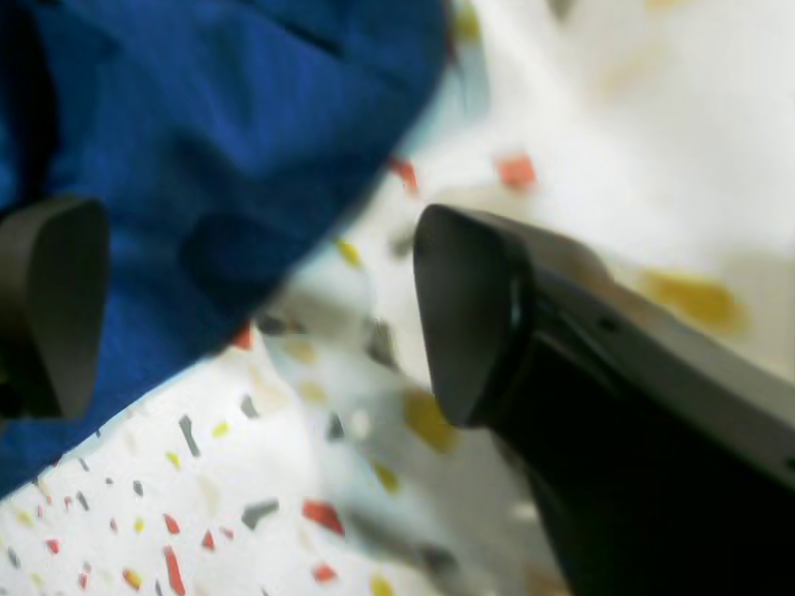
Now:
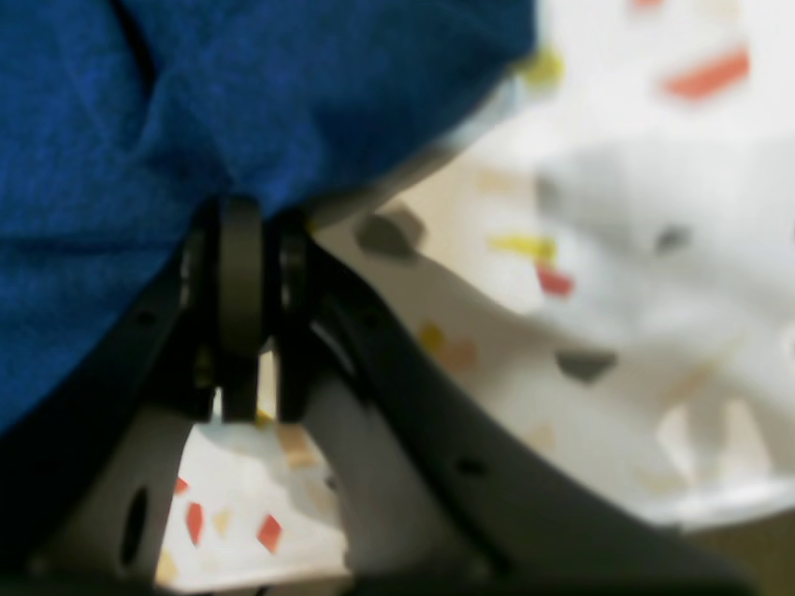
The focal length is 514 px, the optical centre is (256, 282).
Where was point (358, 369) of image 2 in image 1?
on the gripper
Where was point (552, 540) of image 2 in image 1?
on the gripper
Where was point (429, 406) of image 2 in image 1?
on the gripper
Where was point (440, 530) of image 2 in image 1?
on the gripper
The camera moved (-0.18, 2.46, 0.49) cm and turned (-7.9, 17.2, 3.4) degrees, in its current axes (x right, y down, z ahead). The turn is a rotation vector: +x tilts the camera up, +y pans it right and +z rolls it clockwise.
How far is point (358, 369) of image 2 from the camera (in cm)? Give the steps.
Same point in image 1: it moves with the camera, so can't triangulate
Depth ≈ 7.4 cm
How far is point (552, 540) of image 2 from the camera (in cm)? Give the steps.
Same point in image 1: it moves with the camera, so can't triangulate
Depth ≈ 4.9 cm
